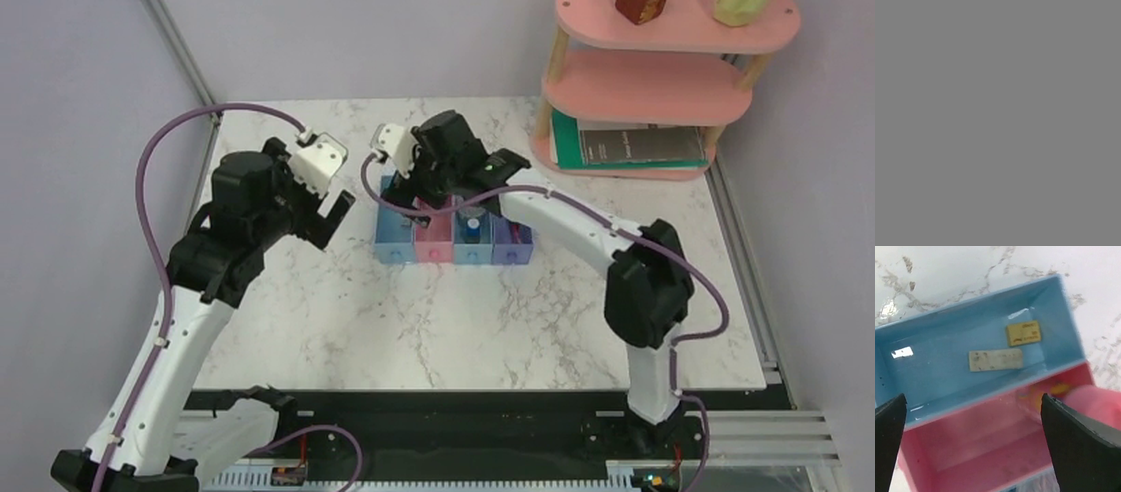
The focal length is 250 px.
**What distance along the pointing axis separates the jaws from the light blue bin at column 934, row 374? (Unit: millimetres)**
Approximately 74 mm

**The pink cylinder at column 1102, row 408 is to the right of the end effector, true?**
Yes

**Lateral offset, tool tip to the light blue bin at column 934, row 374? (Unit: millimetres)**
40 mm to the left

**Euclidean distance, fingertips → the pink bin at column 983, row 449? (Unit: millimetres)**
Approximately 131 mm

